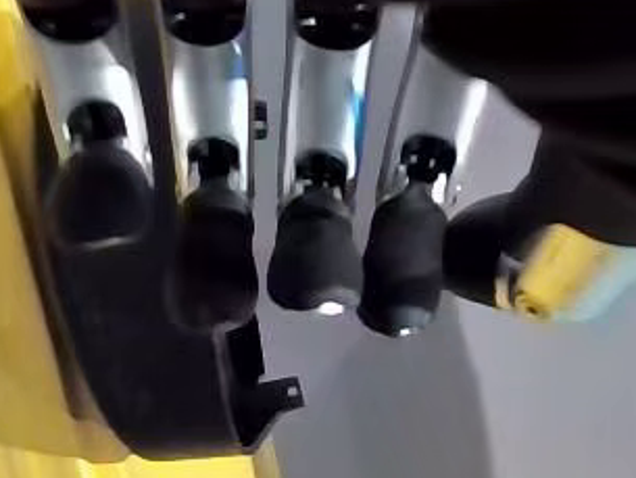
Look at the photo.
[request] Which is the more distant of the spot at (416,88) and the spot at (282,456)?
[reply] the spot at (282,456)
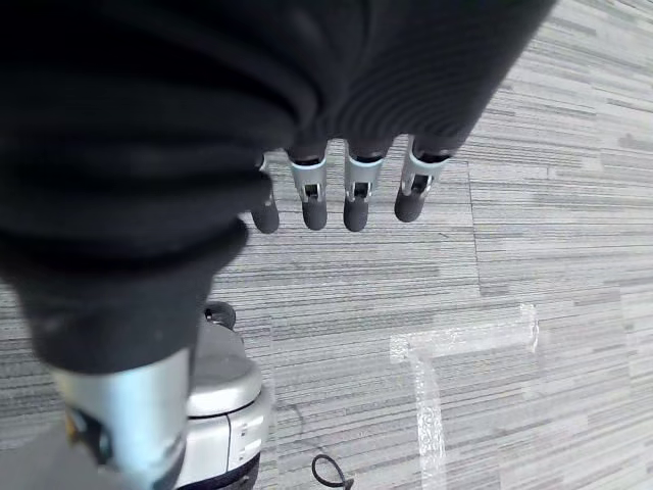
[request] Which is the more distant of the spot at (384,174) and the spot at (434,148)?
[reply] the spot at (384,174)
